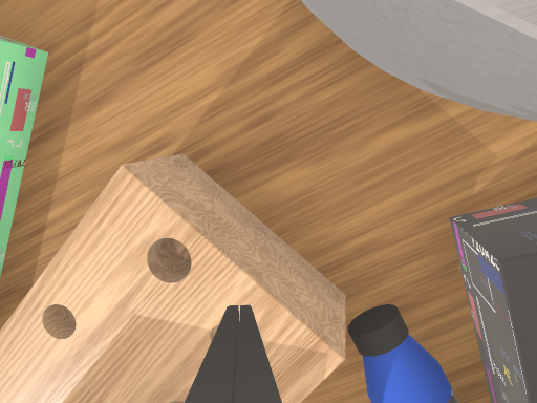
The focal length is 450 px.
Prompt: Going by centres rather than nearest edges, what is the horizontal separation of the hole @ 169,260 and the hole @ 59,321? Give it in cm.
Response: 6.6cm

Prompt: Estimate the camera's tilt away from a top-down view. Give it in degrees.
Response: 14°

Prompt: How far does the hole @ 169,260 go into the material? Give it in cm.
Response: 3.4cm

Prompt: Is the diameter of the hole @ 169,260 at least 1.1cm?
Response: Yep

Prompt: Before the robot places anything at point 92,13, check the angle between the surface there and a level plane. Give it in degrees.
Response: 0°

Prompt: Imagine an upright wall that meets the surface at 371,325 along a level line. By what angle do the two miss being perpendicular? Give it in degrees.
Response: 90°

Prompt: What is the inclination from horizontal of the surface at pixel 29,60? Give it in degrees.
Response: 90°

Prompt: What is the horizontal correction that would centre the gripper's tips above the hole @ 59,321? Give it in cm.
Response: 11.0cm

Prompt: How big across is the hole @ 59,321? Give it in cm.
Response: 1.8cm

